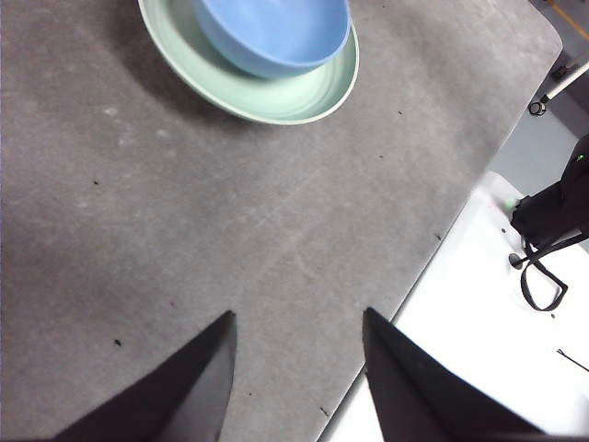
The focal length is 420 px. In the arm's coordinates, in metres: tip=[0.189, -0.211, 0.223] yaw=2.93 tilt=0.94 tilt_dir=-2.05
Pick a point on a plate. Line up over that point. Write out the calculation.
Plate: at (304, 98)
Spot straight below the gripper: (202, 407)
Gap right in the image ≈ 0.067 m
Gap up in the image ≈ 0.297 m
Image right, in the arm's axes = (cos(yaw), sin(yaw)) = (cos(2.93), sin(2.93)) = (-0.978, 0.210)
Image up, in the arm's axes = (-sin(yaw), cos(yaw)) = (-0.210, -0.978)
Move = gap right × image right + gap up × image up = 0.067 × (-0.978, 0.210) + 0.297 × (-0.210, -0.978) = (-0.128, -0.276) m
New position = tip + move = (0.189, -0.211) + (-0.128, -0.276) = (0.061, -0.487) m
Length of the move = √((-0.128)² + (-0.276)²) = 0.304 m
Already lined up (within 0.02 m)? 0.304 ≥ 0.02, so no
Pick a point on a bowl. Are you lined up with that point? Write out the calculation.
Bowl: at (274, 39)
Spot straight below the gripper: (202, 407)
Gap right in the image ≈ 0.025 m
Gap up in the image ≈ 0.339 m
Image right, in the arm's axes = (cos(yaw), sin(yaw)) = (cos(2.93), sin(2.93)) = (-0.978, 0.210)
Image up, in the arm's axes = (-sin(yaw), cos(yaw)) = (-0.210, -0.978)
Move = gap right × image right + gap up × image up = 0.025 × (-0.978, 0.210) + 0.339 × (-0.210, -0.978) = (-0.096, -0.326) m
New position = tip + move = (0.189, -0.211) + (-0.096, -0.326) = (0.093, -0.537) m
Length of the move = √((-0.096)² + (-0.326)²) = 0.340 m
Lined up (within 0.02 m)? 0.340 ≥ 0.02, so no
